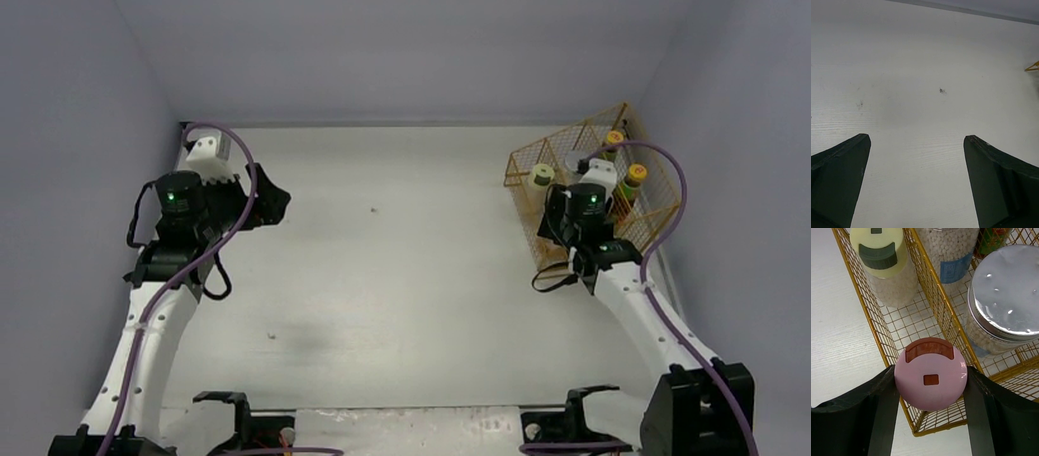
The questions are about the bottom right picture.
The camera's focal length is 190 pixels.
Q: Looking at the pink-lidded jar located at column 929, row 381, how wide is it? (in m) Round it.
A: 0.05 m
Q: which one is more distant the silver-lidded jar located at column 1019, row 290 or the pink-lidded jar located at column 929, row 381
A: The pink-lidded jar
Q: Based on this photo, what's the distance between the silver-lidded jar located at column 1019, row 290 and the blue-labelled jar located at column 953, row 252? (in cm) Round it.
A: 8 cm
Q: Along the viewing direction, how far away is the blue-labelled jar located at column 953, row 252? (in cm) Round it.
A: 16 cm
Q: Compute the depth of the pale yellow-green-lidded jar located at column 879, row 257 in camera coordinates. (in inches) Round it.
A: 6 in
